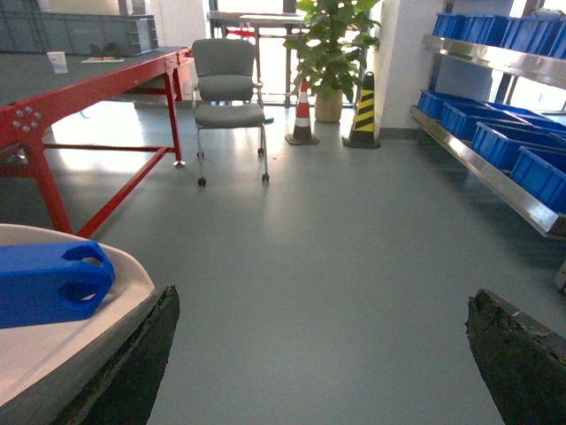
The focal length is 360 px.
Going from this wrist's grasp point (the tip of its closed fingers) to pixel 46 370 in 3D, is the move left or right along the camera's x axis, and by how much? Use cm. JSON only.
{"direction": "left", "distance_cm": 16.7}

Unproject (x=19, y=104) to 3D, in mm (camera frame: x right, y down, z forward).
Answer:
(-876, -373, 1133)

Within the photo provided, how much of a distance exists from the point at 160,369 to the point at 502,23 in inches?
102.55

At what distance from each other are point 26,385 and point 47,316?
0.178ft

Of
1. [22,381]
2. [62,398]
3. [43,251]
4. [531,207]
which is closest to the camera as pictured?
[62,398]

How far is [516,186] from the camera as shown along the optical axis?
176.4cm

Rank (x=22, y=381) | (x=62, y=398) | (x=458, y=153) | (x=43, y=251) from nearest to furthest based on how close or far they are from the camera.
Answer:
1. (x=62, y=398)
2. (x=22, y=381)
3. (x=43, y=251)
4. (x=458, y=153)

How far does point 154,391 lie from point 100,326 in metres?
0.201

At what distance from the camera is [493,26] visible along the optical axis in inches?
80.59

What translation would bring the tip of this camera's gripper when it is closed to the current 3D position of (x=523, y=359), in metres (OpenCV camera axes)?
(0.043, 0.008, -0.024)

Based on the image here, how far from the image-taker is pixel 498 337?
0.084 m

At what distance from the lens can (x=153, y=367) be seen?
8.4 centimetres

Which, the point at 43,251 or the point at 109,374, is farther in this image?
the point at 43,251

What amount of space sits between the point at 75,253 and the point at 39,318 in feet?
0.170

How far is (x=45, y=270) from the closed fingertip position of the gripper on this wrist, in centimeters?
22.9

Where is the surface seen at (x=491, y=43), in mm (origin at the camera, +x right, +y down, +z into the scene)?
(1213, -1058, 2095)

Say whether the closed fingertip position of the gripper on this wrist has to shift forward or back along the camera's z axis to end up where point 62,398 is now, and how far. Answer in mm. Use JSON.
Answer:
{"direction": "back", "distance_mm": 41}

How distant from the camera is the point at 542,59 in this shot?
154.1 centimetres

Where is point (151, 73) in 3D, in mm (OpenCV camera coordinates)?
(-847, -902, 2150)

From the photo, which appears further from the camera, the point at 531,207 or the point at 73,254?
the point at 531,207

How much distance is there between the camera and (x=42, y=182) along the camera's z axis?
1.271 metres

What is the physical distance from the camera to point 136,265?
0.292m

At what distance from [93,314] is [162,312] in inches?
8.68

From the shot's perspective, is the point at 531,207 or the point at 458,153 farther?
the point at 458,153

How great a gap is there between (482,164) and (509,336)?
7.511 ft

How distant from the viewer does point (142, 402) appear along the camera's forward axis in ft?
0.265

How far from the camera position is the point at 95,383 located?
0.064 meters
